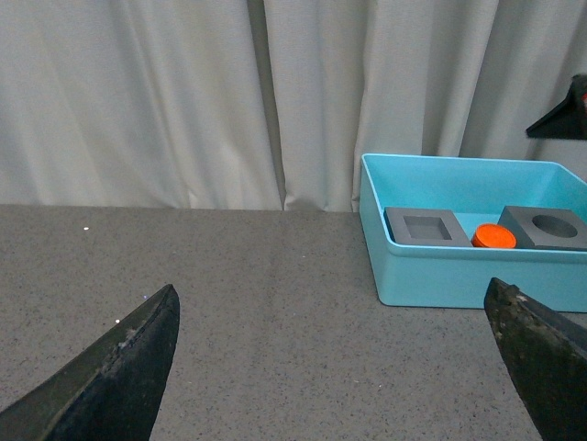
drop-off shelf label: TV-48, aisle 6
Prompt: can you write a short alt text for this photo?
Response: a blue bin holding two grey blocks and a round orange object sits on a grey surface in front of a pale curtain.

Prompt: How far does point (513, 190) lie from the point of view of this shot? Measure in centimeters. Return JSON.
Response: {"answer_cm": 61.5}

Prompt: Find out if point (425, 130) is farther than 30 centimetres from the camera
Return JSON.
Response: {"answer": true}

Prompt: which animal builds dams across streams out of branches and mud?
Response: a beaver

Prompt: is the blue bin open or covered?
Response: it's open at the top, with no lid on.

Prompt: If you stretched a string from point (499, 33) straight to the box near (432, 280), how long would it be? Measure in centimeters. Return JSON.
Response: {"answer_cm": 36.4}

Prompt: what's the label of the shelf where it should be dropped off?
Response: TV-48

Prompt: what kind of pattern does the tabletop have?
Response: fine speckles

